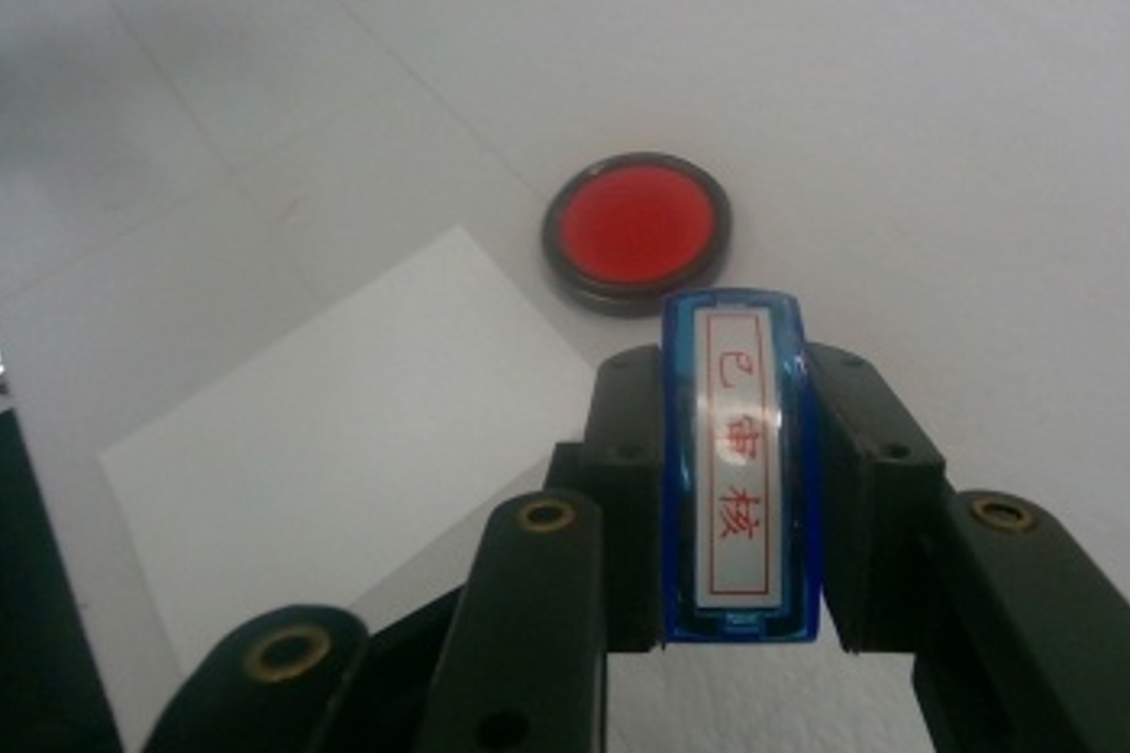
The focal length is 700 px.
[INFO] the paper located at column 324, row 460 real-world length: 15 centimetres
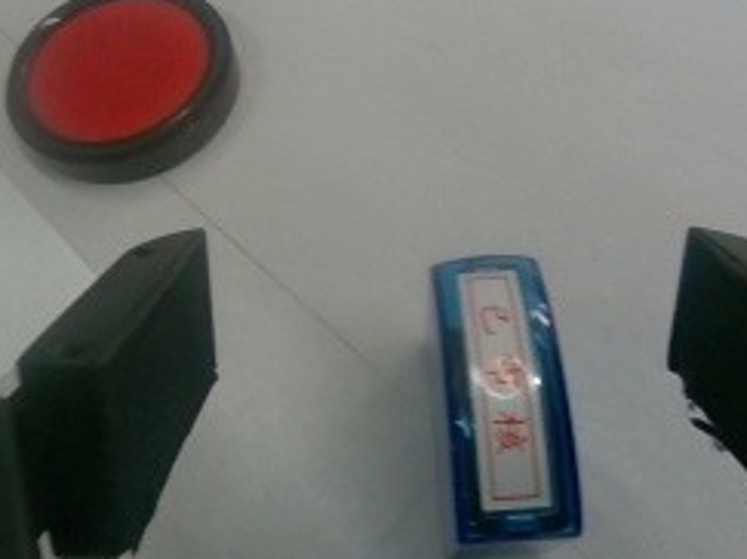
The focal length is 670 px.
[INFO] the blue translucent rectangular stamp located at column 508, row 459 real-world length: 5 centimetres
